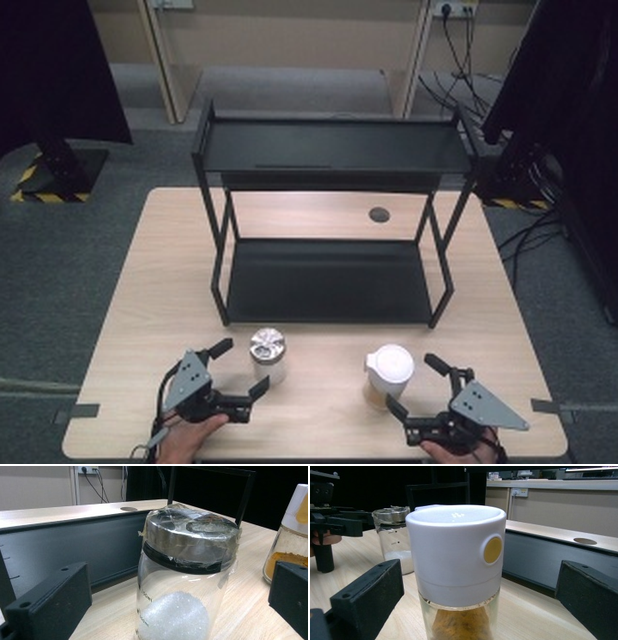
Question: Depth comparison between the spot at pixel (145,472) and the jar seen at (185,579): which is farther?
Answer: The spot at pixel (145,472)

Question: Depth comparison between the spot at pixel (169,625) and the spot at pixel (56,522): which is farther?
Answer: The spot at pixel (56,522)

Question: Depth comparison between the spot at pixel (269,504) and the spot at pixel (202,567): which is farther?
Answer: The spot at pixel (269,504)

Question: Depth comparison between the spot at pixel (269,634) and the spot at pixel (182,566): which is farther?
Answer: The spot at pixel (269,634)

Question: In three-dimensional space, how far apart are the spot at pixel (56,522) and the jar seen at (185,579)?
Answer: 345 mm

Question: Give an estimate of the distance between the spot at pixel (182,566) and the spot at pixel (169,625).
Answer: 44 mm

